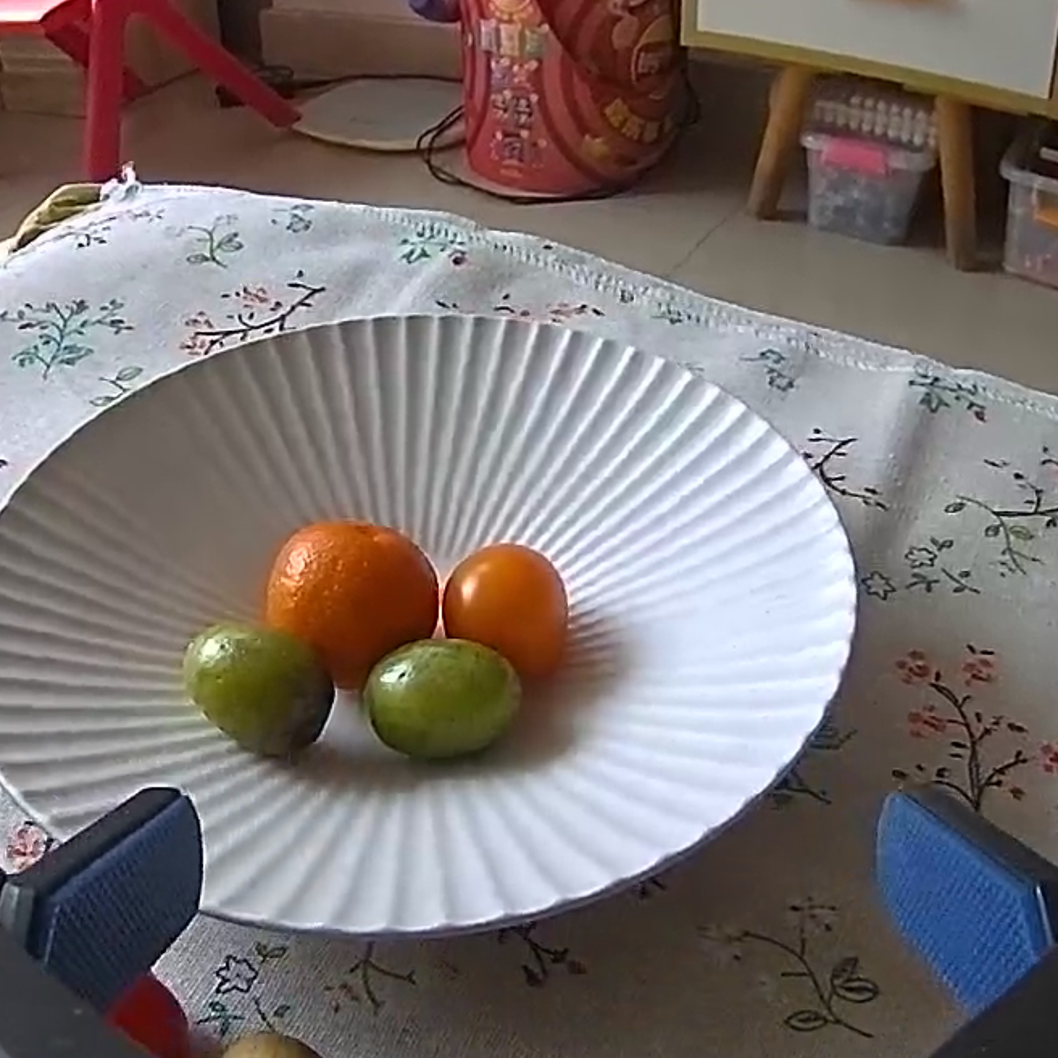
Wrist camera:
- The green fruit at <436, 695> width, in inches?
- It's about 1.4 in across.
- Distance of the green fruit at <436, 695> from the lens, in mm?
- Somewhere near 255 mm.
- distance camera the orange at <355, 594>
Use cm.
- The camera is 26.9 cm from the orange at <355, 594>.
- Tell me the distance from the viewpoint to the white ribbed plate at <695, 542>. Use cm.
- 29.9 cm, roughly.
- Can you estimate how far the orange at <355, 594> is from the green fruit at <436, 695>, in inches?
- Best guess: 1.2 in.
